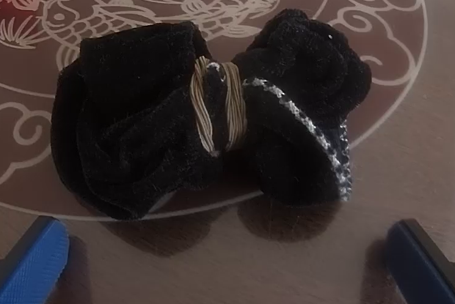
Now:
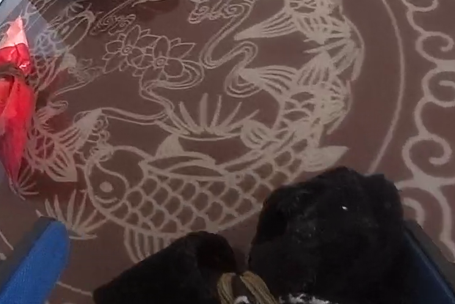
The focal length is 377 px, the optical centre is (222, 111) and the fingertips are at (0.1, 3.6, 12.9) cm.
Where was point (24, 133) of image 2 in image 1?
out of view
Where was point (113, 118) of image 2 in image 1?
out of view
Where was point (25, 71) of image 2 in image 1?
out of view
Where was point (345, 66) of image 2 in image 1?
out of view
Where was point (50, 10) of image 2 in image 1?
out of view
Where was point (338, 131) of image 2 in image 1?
[259, 19]
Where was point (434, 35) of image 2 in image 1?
out of view
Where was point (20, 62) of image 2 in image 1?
out of view
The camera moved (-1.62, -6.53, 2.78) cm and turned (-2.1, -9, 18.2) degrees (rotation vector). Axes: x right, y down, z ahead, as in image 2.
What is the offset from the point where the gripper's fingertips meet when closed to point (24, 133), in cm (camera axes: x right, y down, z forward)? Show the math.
Match in image 1: out of view, so can't triangulate
Estimated depth ≈ 18.2 cm
Right of the camera ≈ -10.6 cm
Down from the camera ≈ 1.2 cm
Offset = (right, down, depth) − fingertips = (-10.6, 1.2, 18.2) − (0.1, 3.6, 12.9) = (-10.7, -2.4, 5.3) cm
Is that point where the fingertips would close? no
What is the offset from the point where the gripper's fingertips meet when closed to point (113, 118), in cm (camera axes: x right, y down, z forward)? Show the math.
Match in image 1: out of view, so can't triangulate
Estimated depth ≈ 18.1 cm
Right of the camera ≈ -5.4 cm
Down from the camera ≈ 0.3 cm
Offset = (right, down, depth) − fingertips = (-5.4, 0.3, 18.1) − (0.1, 3.6, 12.9) = (-5.5, -3.3, 5.2) cm
Is that point where the fingertips would close? no
